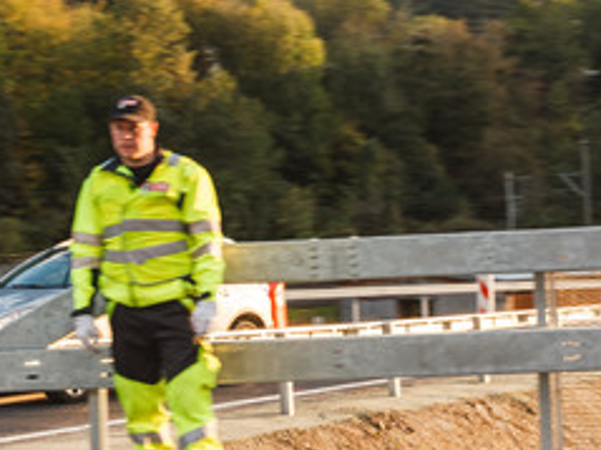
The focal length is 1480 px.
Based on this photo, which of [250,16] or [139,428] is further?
[250,16]

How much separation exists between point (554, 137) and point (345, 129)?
12244mm

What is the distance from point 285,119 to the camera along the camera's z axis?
6490 centimetres

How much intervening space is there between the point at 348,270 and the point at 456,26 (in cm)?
6942

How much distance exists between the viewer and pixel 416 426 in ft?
44.6

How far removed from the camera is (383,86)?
229 ft

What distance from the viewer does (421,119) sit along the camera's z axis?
71.3 m

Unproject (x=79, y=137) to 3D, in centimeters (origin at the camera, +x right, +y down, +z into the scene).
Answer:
(-865, -344, 5772)

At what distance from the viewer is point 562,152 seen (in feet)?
234

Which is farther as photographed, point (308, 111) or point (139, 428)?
point (308, 111)

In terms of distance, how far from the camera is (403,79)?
7152cm

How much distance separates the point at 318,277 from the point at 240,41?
202 ft

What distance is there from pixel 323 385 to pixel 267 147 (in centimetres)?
4094

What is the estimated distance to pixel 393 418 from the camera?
13.4 m

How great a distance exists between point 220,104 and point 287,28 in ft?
35.5

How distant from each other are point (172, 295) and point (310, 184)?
59309 millimetres

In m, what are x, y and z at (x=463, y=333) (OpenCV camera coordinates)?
(0.71, 0.47, 6.48)

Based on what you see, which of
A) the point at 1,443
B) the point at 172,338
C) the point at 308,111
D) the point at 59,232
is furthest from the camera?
the point at 308,111

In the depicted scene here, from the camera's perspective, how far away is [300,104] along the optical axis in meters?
66.0

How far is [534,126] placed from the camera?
73056mm

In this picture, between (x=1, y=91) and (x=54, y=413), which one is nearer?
(x=54, y=413)

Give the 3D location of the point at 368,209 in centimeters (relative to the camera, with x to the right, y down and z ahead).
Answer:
(294, -66, 6416)

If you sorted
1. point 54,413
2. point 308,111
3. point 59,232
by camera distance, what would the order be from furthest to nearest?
point 308,111, point 59,232, point 54,413
